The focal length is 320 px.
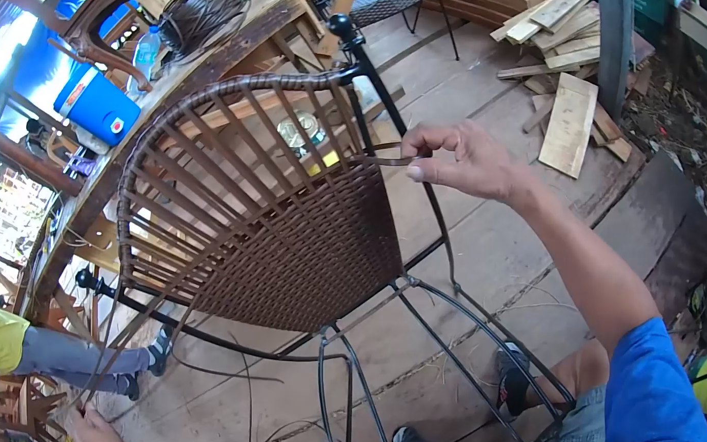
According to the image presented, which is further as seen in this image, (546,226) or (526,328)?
(526,328)

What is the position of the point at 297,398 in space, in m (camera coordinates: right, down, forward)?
(-0.177, 0.602, 0.936)

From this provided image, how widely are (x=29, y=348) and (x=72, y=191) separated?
69.1 cm

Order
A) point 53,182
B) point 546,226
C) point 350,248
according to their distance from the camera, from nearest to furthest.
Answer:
point 546,226 < point 350,248 < point 53,182

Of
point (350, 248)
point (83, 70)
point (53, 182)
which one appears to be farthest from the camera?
point (53, 182)

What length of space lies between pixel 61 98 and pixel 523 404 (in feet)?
4.80

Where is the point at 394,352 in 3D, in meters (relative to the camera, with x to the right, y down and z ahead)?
(0.138, 0.405, 0.921)

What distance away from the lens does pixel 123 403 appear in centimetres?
121.9

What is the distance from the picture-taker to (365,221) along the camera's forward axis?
423mm

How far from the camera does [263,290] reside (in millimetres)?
418

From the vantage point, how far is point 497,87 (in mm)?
1221

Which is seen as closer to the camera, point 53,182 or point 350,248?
point 350,248

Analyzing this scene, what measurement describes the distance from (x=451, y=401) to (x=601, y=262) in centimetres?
73.4

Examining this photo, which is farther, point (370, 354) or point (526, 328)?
point (370, 354)

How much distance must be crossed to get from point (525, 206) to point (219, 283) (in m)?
0.36

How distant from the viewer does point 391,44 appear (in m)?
1.61

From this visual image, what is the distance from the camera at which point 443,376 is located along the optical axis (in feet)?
2.73

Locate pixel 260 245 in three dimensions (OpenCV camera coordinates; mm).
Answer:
(-114, 30, 376)

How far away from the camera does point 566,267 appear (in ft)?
0.87

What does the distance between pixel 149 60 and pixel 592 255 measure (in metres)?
1.19

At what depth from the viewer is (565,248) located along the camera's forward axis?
25.5cm

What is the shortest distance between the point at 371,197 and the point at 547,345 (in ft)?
2.50

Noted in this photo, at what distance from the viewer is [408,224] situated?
3.551ft
